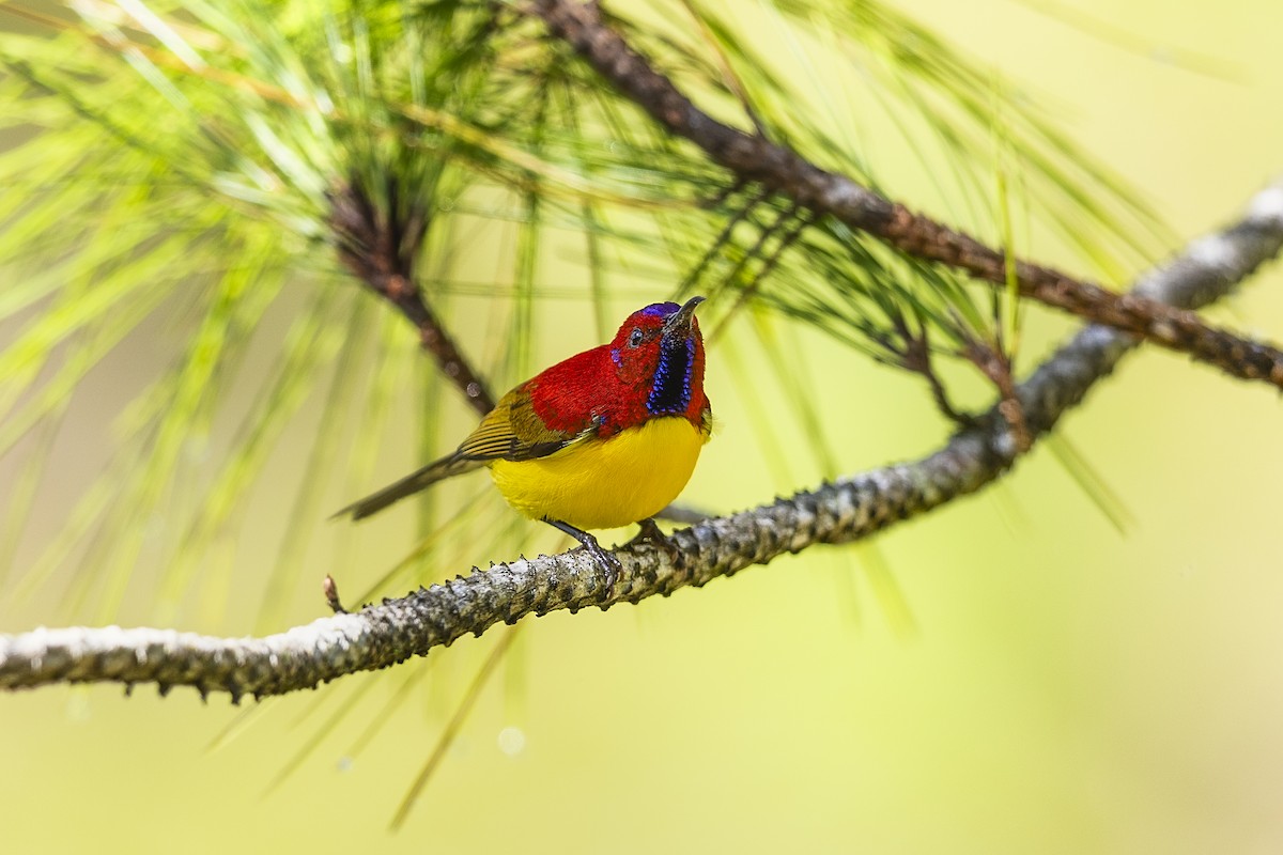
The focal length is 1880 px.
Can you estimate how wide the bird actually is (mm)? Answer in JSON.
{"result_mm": 45}
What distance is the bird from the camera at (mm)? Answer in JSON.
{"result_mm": 415}
